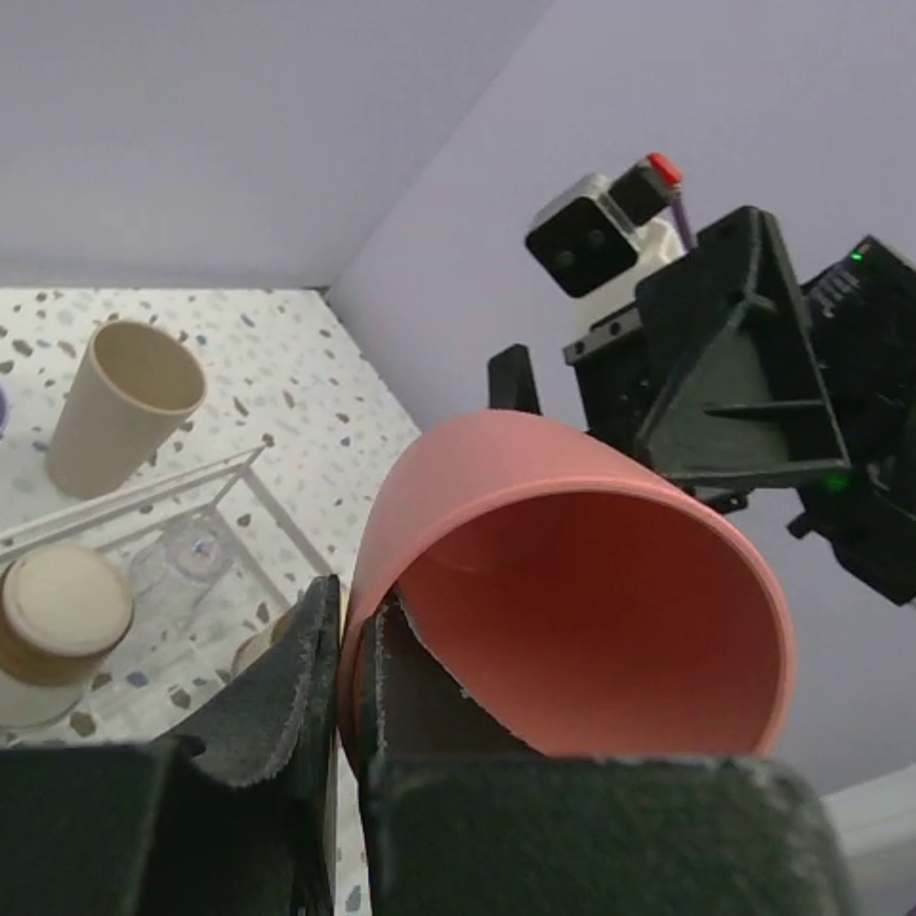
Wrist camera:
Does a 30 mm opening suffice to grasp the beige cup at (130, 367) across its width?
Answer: No.
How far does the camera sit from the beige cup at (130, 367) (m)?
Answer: 0.557 m.
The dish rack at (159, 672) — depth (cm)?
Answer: 52.8 cm.
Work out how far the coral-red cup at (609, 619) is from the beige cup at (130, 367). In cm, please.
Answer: 47.1 cm.
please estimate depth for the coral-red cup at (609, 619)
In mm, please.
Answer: 176 mm.
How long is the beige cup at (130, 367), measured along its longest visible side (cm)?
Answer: 13.8 cm.
